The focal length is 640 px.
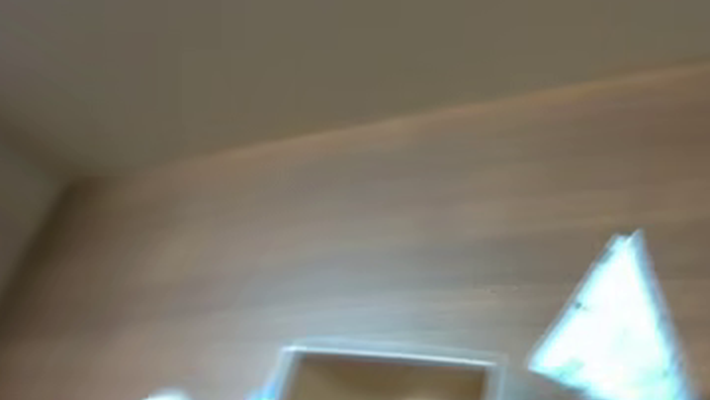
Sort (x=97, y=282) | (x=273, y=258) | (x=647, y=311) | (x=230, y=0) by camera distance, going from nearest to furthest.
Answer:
(x=647, y=311), (x=230, y=0), (x=273, y=258), (x=97, y=282)

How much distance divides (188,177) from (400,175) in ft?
1.17

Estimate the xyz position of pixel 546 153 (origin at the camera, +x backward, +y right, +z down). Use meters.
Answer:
(-0.614, 0.190, -0.046)

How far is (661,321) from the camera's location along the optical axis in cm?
45.8

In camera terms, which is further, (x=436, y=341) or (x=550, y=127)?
(x=550, y=127)

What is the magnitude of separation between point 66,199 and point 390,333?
705mm

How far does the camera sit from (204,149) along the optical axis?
3.075ft

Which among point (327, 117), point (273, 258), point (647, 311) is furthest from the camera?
point (327, 117)

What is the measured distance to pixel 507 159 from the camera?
2.096ft

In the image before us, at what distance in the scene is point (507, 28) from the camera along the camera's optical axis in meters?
0.61

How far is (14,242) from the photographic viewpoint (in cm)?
105.6

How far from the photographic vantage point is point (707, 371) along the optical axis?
421 millimetres

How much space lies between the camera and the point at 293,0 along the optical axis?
66.1 centimetres

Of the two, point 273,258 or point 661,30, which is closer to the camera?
point 661,30

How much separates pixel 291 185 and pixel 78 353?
335mm

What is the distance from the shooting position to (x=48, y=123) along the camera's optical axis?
0.98 m

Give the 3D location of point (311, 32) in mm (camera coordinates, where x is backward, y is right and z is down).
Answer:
(-691, -42, -175)

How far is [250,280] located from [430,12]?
0.35m

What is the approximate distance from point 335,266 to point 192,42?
29.9 cm

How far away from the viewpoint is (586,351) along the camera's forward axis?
0.29 metres

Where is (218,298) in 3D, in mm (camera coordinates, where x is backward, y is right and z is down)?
(-759, -150, 111)

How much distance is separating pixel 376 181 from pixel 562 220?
0.24m
